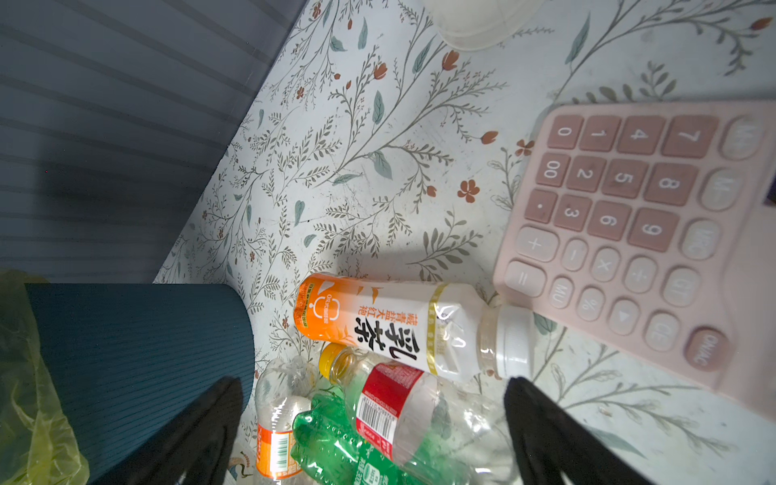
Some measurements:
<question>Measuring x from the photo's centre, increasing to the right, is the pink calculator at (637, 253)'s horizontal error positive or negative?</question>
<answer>Positive</answer>
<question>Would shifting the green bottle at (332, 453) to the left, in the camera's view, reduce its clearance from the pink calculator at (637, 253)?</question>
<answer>No</answer>
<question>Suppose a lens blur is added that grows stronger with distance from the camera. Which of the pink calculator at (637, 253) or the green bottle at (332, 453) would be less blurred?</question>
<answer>The pink calculator</answer>
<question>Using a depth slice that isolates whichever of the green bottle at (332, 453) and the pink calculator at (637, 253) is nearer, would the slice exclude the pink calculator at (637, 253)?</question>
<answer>No</answer>
